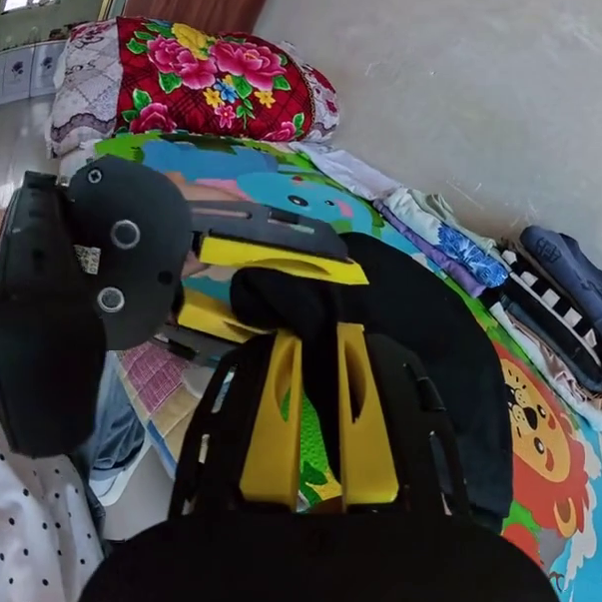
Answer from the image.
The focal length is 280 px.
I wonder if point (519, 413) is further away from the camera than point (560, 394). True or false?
false

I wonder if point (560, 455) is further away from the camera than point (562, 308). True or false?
false

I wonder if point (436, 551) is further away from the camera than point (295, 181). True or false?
false

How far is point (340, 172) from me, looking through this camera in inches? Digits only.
44.7

